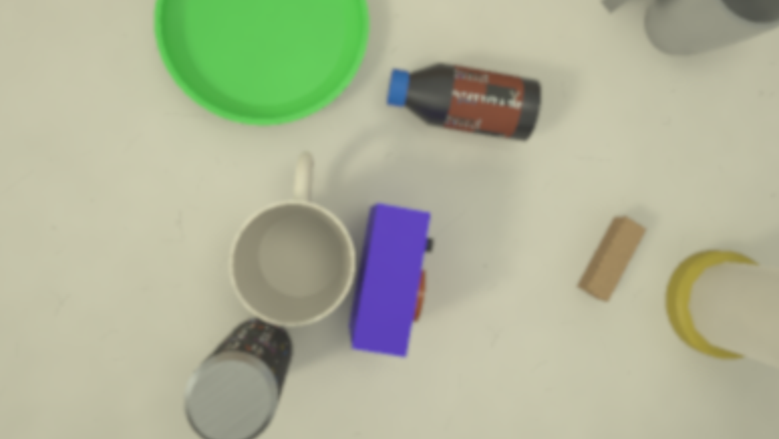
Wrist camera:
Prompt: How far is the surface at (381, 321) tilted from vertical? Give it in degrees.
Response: 90

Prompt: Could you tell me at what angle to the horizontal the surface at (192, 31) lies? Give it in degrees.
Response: 3

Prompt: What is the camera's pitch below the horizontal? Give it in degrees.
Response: 85

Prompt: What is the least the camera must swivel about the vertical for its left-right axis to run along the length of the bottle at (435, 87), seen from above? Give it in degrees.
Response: 9

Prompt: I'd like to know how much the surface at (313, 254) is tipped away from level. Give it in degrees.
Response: 0

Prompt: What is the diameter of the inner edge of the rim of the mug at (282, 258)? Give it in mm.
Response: 77

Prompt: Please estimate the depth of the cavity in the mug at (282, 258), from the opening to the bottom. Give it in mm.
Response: 91

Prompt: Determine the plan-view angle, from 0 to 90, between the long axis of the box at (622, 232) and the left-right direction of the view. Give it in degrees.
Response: 59

